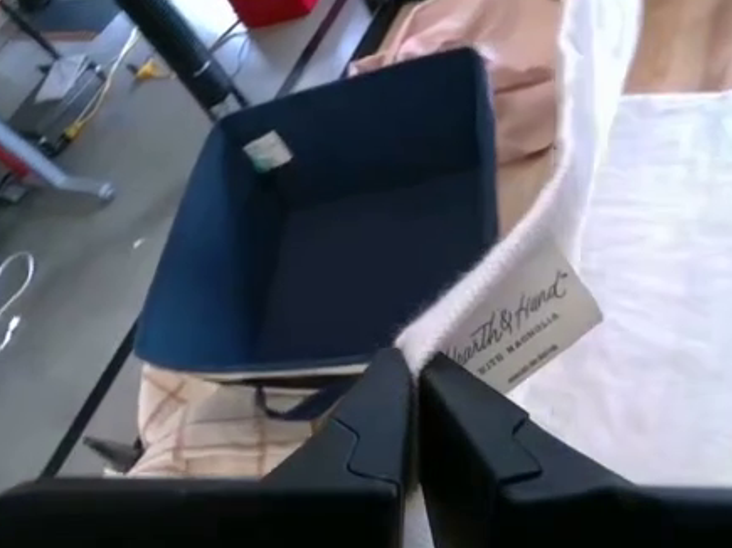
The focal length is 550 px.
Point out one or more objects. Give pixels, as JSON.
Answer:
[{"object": "small printed label", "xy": [522, 326]}]

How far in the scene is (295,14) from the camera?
8.556 ft

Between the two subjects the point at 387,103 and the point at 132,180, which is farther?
the point at 132,180

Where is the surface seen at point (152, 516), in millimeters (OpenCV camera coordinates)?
(-14, 16, 35)

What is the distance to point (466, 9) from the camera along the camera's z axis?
0.678m

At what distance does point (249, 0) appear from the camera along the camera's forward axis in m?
2.616

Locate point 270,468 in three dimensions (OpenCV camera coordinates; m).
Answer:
(-0.078, 0.156, 0.432)

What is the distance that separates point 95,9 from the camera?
3.599m

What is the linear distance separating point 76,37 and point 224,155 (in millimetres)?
3834

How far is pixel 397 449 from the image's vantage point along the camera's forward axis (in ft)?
0.217

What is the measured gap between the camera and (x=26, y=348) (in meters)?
2.010

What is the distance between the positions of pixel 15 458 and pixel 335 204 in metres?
1.687

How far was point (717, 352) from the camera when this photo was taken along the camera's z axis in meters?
0.391

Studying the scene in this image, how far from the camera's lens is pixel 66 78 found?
3.140 m

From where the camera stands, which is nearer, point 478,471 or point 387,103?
point 478,471

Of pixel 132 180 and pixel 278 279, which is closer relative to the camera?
pixel 278 279

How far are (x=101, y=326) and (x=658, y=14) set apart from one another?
187.0 cm

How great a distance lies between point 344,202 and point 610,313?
300 millimetres
